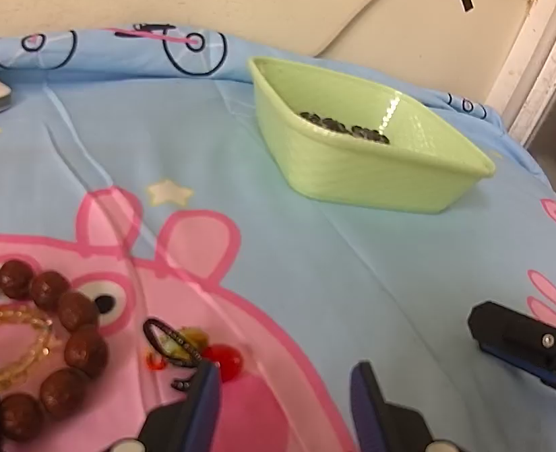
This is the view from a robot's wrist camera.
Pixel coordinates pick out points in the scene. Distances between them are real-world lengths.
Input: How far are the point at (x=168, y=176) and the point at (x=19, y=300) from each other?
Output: 12.5cm.
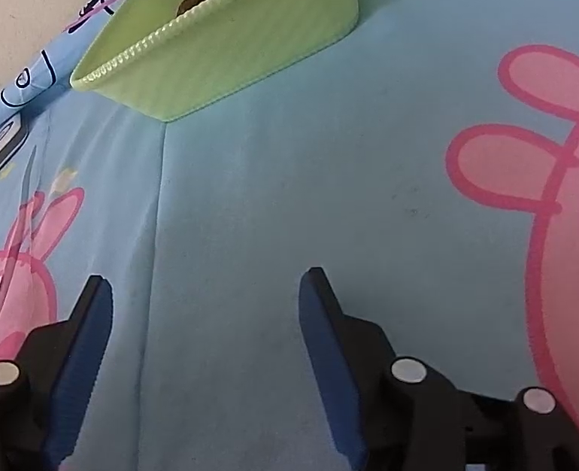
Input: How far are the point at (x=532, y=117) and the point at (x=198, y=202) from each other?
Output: 13.6cm.
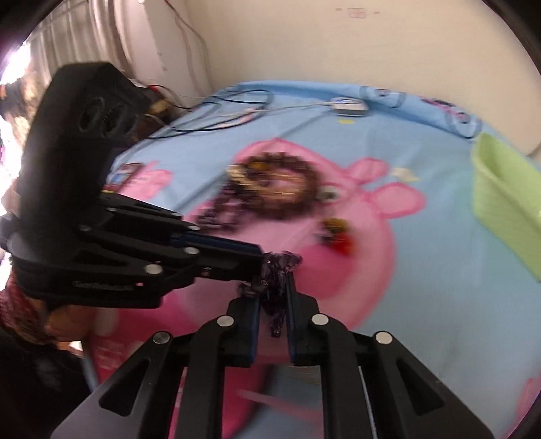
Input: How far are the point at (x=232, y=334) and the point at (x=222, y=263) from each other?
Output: 4.4cm.
